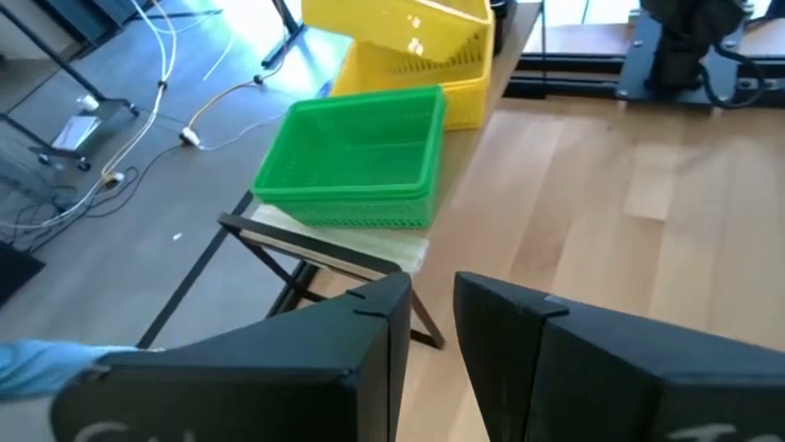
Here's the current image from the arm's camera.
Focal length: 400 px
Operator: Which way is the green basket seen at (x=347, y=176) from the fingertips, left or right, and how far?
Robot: left by 0.060 metres
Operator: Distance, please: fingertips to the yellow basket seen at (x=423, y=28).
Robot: 0.338 metres
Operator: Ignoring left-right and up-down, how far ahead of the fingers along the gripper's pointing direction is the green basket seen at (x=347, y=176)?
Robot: 0.299 metres
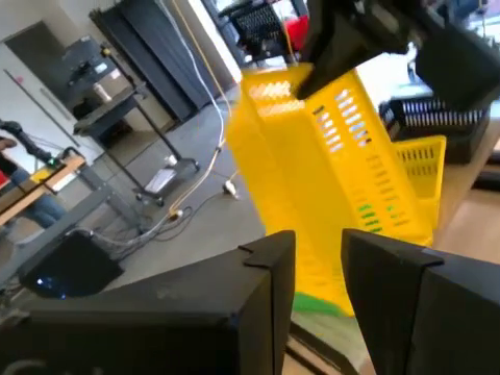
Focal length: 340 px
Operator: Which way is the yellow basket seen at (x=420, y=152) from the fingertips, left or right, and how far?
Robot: right by 0.167 metres
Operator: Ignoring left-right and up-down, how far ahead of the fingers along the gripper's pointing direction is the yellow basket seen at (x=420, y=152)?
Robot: 0.339 metres
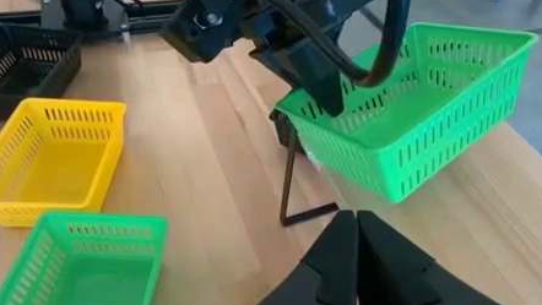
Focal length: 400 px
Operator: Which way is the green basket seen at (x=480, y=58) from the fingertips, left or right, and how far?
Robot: right by 0.128 metres
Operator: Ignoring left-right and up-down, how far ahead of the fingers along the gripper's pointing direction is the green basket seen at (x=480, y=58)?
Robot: 0.243 metres
